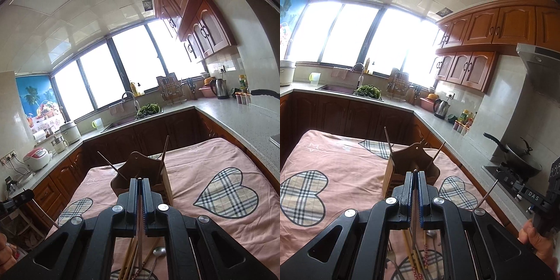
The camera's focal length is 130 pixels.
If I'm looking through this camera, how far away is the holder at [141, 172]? 0.36 m
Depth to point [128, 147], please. 1.55 m
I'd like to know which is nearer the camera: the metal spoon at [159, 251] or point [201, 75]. The metal spoon at [159, 251]
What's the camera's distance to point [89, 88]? 2.09 m
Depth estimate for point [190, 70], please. 1.74 m
